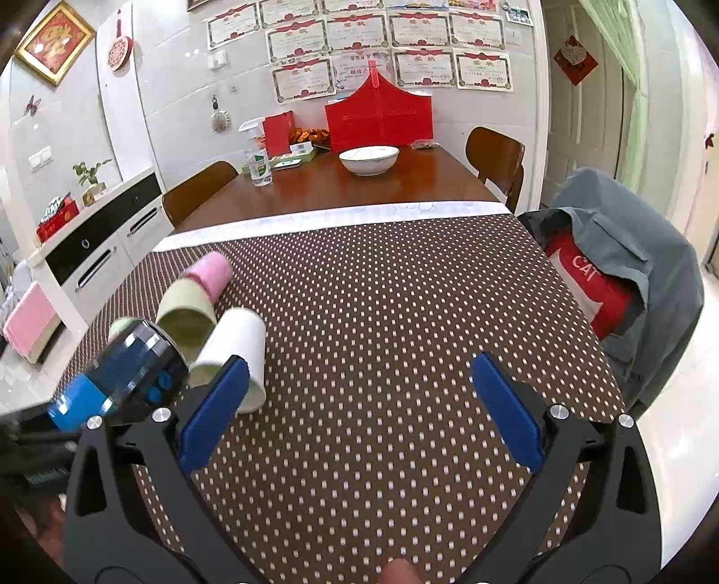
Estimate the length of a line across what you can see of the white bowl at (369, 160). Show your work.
Actual size: about 15.3 cm
Edges: (340, 161), (396, 161)
Size in pixels = 396 - 340 = 56 px
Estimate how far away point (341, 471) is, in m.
0.18
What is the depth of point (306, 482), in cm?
17.8
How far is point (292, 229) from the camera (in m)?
0.52
